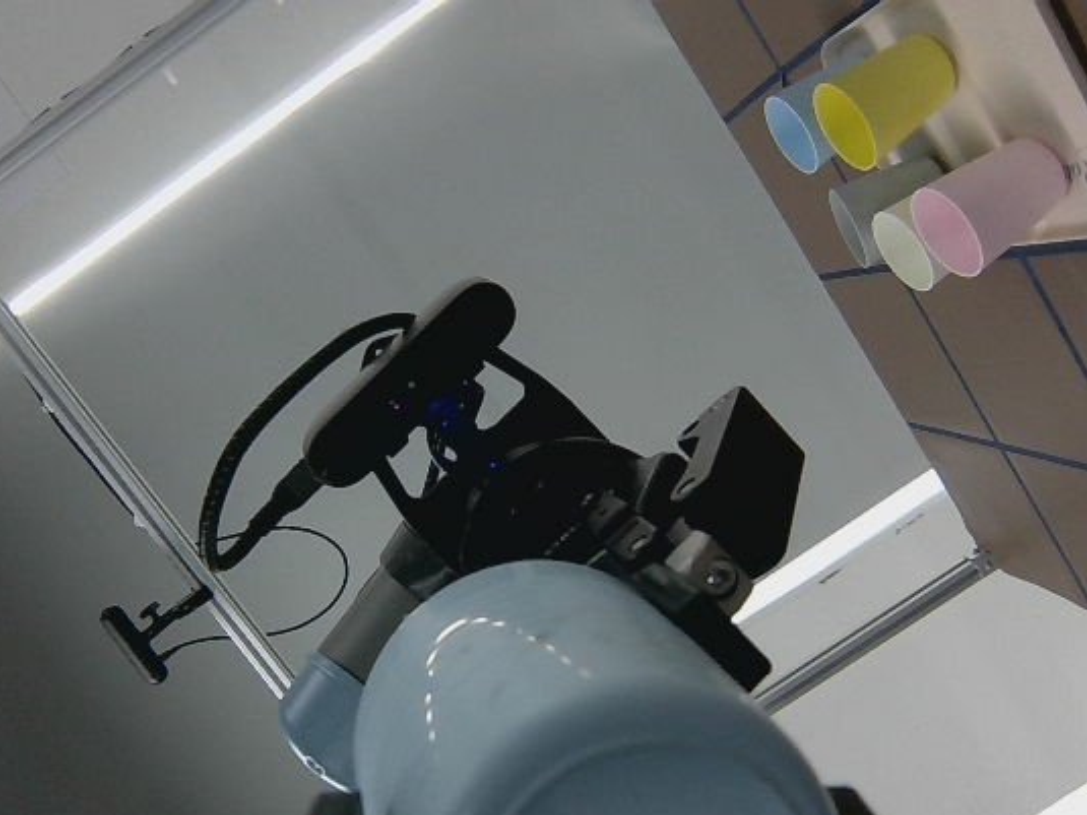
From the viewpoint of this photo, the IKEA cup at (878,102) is 0.709 m away.
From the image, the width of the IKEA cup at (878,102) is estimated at 0.065 m.
